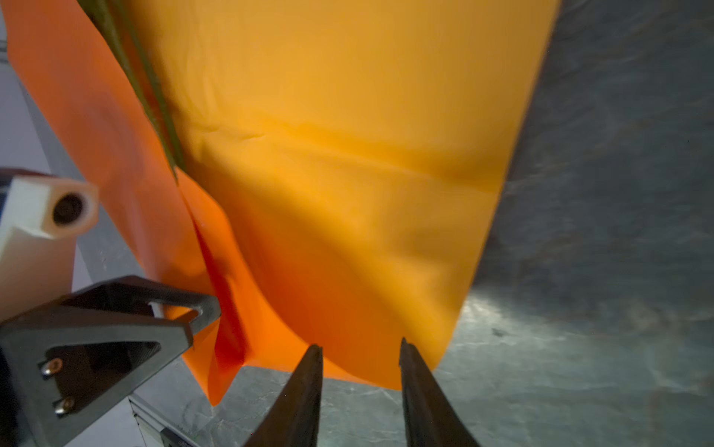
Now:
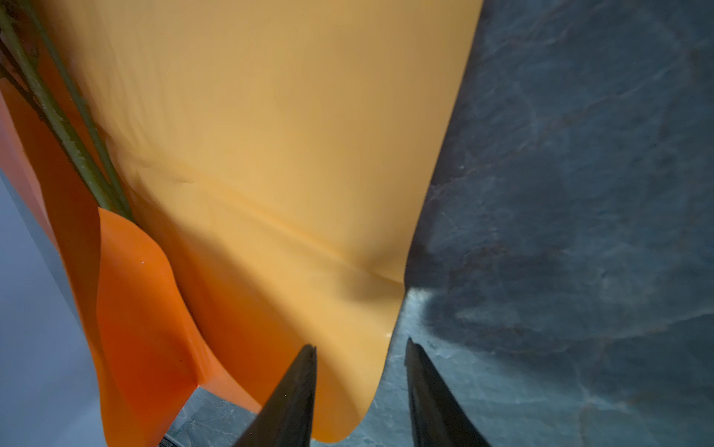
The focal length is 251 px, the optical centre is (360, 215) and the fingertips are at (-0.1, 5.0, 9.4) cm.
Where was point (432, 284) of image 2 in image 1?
[502, 272]
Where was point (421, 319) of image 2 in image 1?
[488, 306]
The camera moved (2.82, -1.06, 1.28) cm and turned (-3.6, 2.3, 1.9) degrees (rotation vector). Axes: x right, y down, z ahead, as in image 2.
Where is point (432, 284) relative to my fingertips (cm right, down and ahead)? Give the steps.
Match in image 1: (502, 272)
Lens distortion: small
Corrected for the turn = (502, 272) rotated by (3.6, -2.3, -1.9) degrees = (489, 250)
Parallax in x = 489 − 432 = 57 px
Pixels from centre = 489 − 360 = 129 px
Depth = (focal length × move right − pixels from centre × move ahead) / parallax = (251 × 2.82 − 129 × 1.28) / 57 = (707.82 − 165.12) / 57 = 542.7 / 57 = 9.5 cm
Right of the camera ≈ 2.7 cm
Down from the camera ≈ 2.4 cm
Offset = (right, down, depth) − fingertips = (2.7, 2.4, 9.5) − (-0.1, 5.0, 9.4) = (2.8, -2.6, 0.1) cm
Is that point where the fingertips would close? no
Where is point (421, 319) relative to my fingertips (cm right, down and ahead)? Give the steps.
Match in image 1: (488, 306)
Lens distortion: small
Corrected for the turn = (488, 306) rotated by (3.6, -2.3, -1.9) degrees = (476, 283)
Parallax in x = 476 − 421 = 55 px
Pixels from centre = 476 − 360 = 116 px
Depth = (focal length × move right − pixels from centre × move ahead) / parallax = (251 × 2.82 − 116 × 1.28) / 55 = (707.82 − 148.48) / 55 = 559.34 / 55 = 10.2 cm
Right of the camera ≈ 2.5 cm
Down from the camera ≈ 3.9 cm
Offset = (right, down, depth) − fingertips = (2.5, 3.9, 10.2) − (-0.1, 5.0, 9.4) = (2.6, -1.1, 0.8) cm
Is that point where the fingertips would close? maybe
